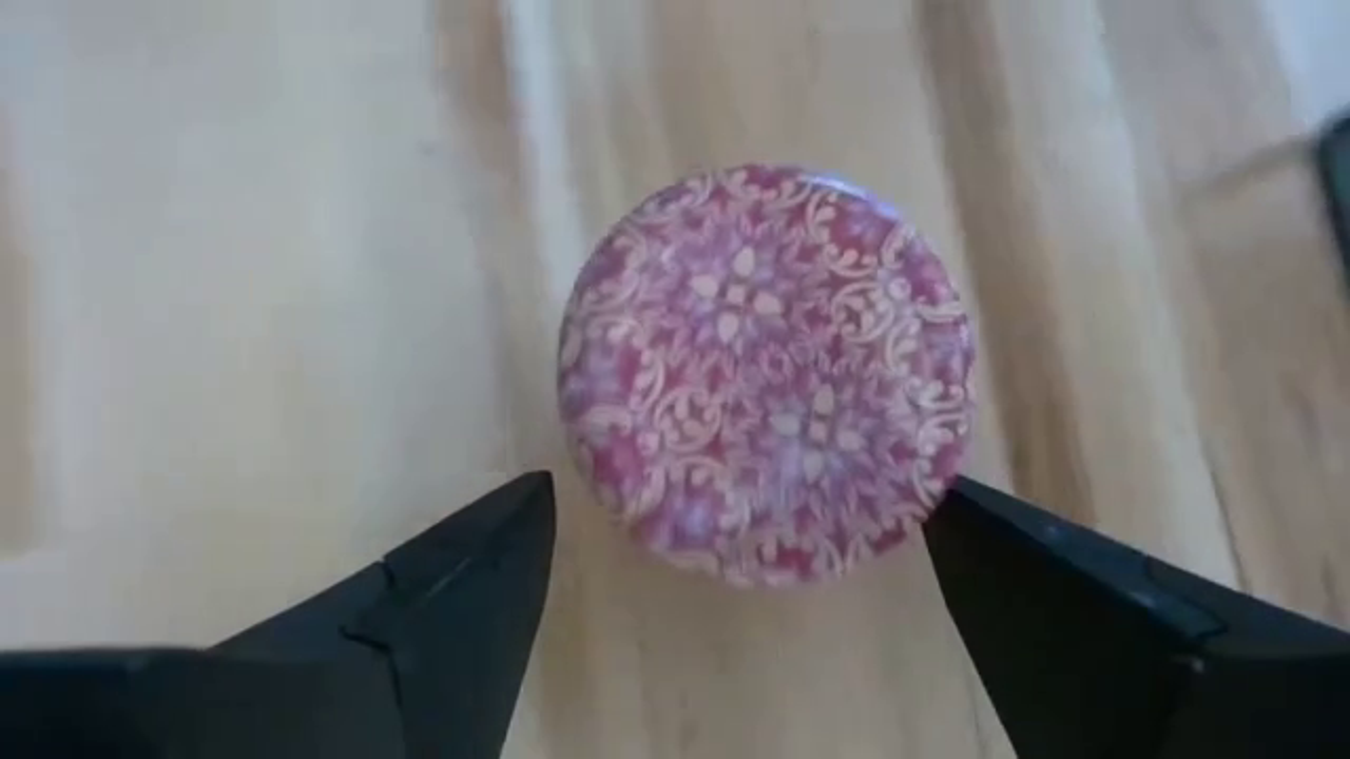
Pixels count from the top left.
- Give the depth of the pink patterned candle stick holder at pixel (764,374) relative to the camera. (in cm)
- 8.8 cm.
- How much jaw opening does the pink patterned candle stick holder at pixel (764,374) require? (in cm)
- 5.3 cm.
